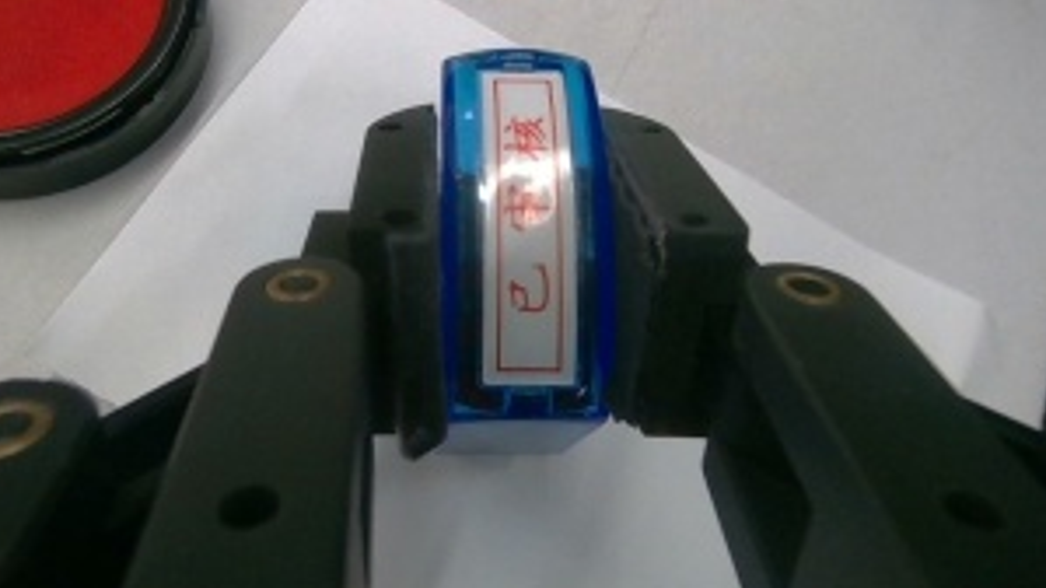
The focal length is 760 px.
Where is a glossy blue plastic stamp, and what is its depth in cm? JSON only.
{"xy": [526, 187], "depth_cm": 9.8}
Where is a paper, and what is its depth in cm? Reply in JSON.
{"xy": [550, 554], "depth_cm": 12.6}
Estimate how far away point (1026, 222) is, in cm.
16.9
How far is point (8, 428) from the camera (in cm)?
6.1
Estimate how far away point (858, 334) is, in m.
0.071
